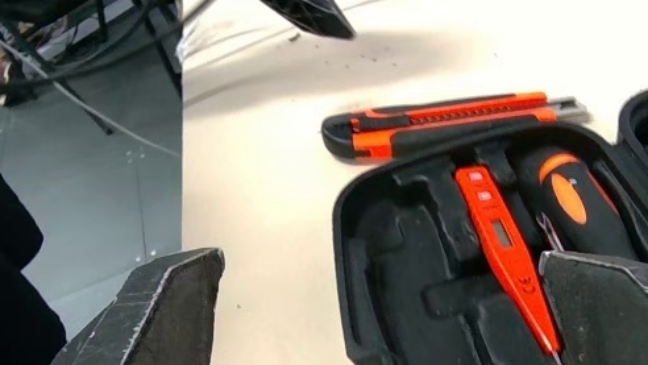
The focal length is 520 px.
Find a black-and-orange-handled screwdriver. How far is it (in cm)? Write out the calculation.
Pixel: (559, 187)
Edges: (553, 223), (602, 189)
Span in the image = sqrt((602 - 553)^2 + (223 - 189)^2) = 60 px
Real span ≈ 2.7 cm
Depth = focal length * real span / span in the image = 520 * 2.7 / 60 = 23.4 cm
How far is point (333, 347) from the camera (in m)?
0.24
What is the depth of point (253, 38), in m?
0.43
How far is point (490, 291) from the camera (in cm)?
23.2
